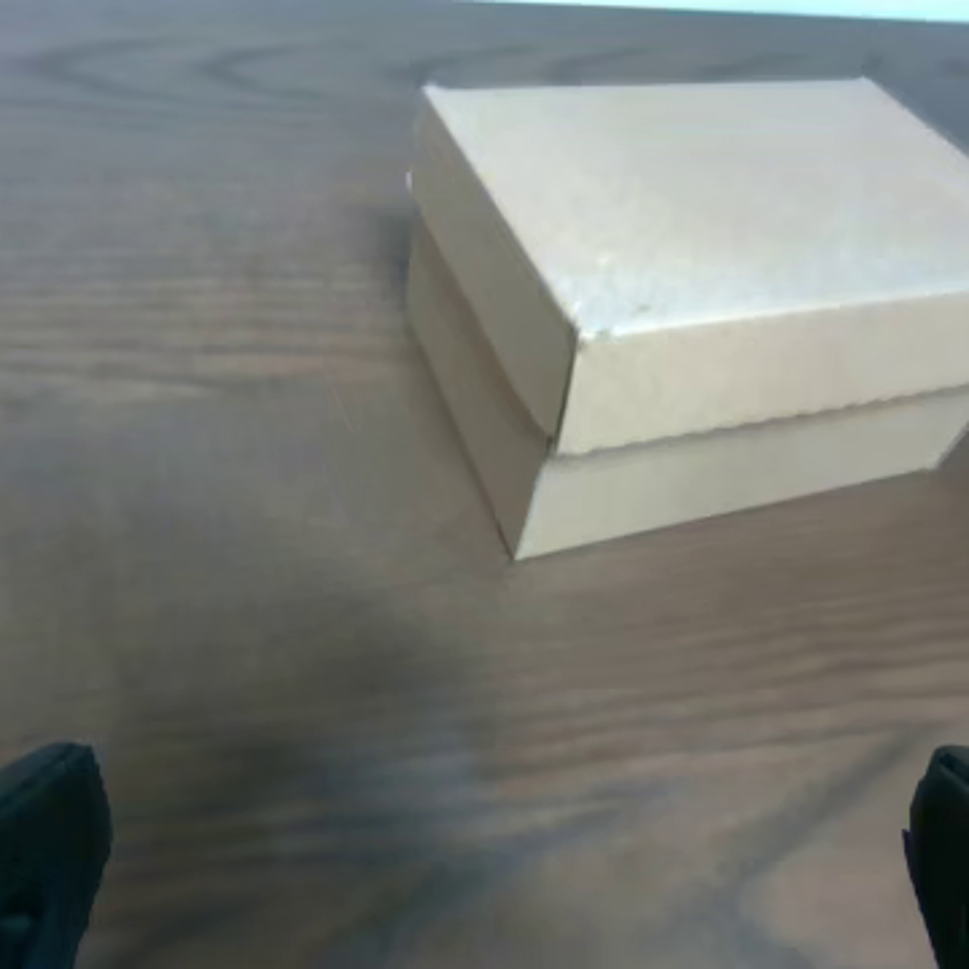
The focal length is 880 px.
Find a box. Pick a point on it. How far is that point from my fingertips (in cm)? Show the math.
Where the fingertips would meet: pixel (493, 795), depth ≈ 9.5 cm
Box: pixel (738, 283), depth ≈ 24.3 cm
Forward = object depth - fingertip depth = 24.3 - 9.5 = 14.8 cm
Right of the fingertips ≈ 6.7 cm
Down from the fingertips ≈ -9.0 cm
Straight-line distance = √(forward² + right² + down²) = √(14.8² + 6.7² + (-9.0)²) = 18.6 cm
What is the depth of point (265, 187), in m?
0.41
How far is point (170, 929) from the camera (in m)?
0.21
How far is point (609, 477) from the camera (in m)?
0.28
